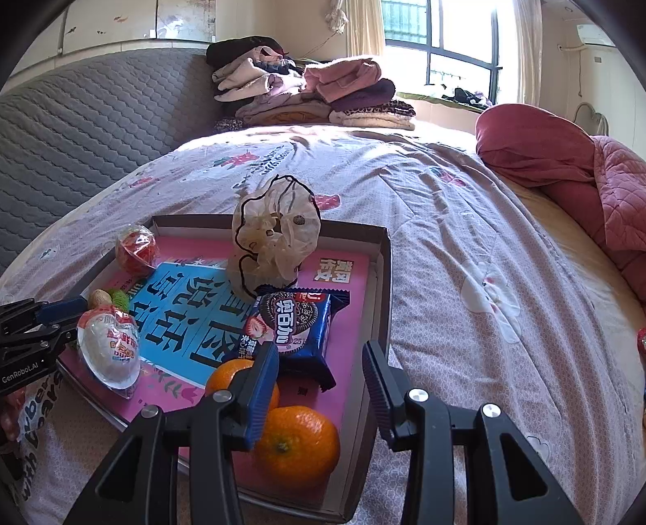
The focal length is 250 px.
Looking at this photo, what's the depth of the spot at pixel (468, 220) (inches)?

11.6 in from the camera.

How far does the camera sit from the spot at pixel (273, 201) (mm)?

204 mm or so.

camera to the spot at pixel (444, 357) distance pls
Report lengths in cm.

Roughly 15.0 cm.

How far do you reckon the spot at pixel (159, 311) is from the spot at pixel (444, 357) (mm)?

Approximately 231 mm.

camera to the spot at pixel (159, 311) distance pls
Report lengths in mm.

Looks like 184 mm.

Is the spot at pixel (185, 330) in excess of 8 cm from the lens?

yes

